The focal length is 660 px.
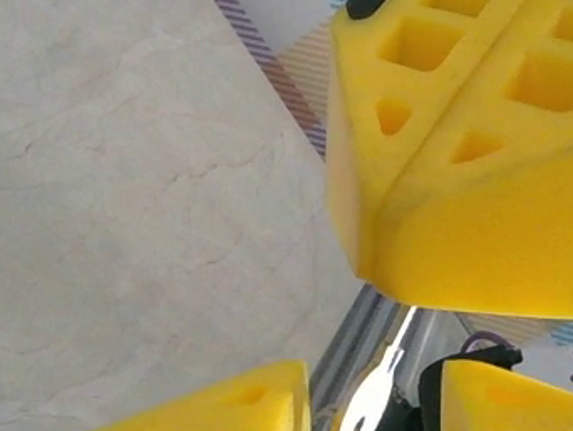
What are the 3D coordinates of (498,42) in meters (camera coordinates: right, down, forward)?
(0.028, -0.023, 0.084)

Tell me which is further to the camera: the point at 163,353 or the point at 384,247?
the point at 163,353

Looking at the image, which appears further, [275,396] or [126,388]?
[126,388]

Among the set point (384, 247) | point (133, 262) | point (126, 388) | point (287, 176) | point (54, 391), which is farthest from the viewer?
point (287, 176)

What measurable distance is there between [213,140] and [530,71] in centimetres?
48.6

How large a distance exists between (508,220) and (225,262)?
0.434m

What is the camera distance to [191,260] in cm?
47.6

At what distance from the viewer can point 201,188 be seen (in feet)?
1.700

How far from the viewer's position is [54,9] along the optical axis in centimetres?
48.3

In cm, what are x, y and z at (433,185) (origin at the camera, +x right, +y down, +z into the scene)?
(1.6, -0.3, 7.2)

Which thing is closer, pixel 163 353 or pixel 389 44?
pixel 389 44

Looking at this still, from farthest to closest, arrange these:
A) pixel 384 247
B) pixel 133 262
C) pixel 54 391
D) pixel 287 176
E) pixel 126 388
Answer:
pixel 287 176
pixel 133 262
pixel 126 388
pixel 54 391
pixel 384 247

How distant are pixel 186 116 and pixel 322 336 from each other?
0.689 feet

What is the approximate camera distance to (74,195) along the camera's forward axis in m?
0.424

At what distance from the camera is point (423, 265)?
0.251ft

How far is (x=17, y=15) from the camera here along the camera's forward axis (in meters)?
0.453

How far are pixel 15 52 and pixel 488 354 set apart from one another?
36.4 centimetres

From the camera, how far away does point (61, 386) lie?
0.365 m

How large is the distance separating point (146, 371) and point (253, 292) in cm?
12.1

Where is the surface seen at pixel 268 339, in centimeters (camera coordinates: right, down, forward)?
(-1.1, 9.0, 50.0)

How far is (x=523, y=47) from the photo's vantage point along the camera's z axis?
0.083 metres

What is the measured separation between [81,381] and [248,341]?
0.445 feet

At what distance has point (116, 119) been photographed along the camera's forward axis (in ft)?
1.577
